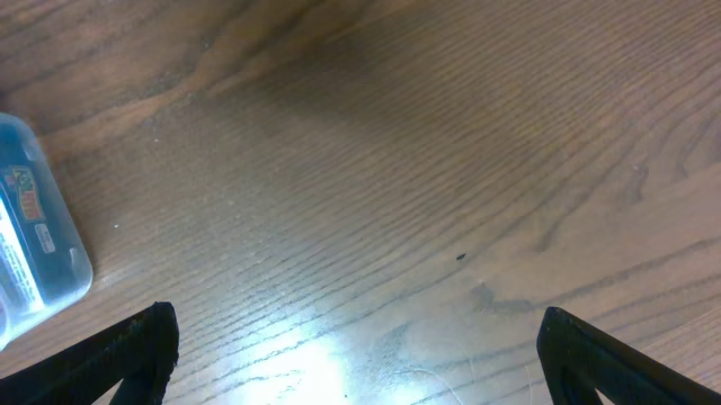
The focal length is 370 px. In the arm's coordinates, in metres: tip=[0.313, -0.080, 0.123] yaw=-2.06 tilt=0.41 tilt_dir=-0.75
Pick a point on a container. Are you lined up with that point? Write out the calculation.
Container: pixel (46, 270)
Where the gripper would land: (334, 250)
Gap right in the image ≈ -0.150 m
Gap up in the image ≈ -0.004 m
Image right, in the arm's axes = (cos(yaw), sin(yaw)) = (cos(-2.06), sin(-2.06)) = (-0.470, -0.883)
Image up, in the arm's axes = (-sin(yaw), cos(yaw)) = (0.883, -0.470)
Move = gap right · image right + gap up · image up = -0.150 · (-0.470, -0.883) + (-0.004) · (0.883, -0.470) = (0.067, 0.134) m
Target = tip + move = (0.313, -0.080) + (0.067, 0.134) = (0.380, 0.054) m
Length of the move = √(0.067² + 0.134²) = 0.150 m
Lined up (within 0.02 m)? 0.150 ≥ 0.02, so no
